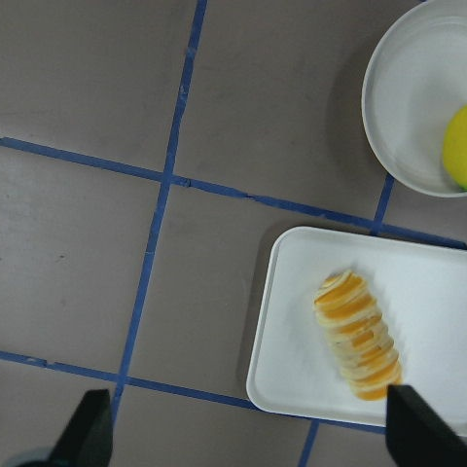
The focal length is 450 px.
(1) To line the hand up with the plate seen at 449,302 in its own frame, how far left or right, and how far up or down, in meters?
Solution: The in-plane displacement from the gripper axis to the plate seen at 449,302 amounts to 0.257m right and 0.060m down.
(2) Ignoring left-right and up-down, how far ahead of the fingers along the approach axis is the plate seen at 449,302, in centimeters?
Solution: Something like 35.3cm.
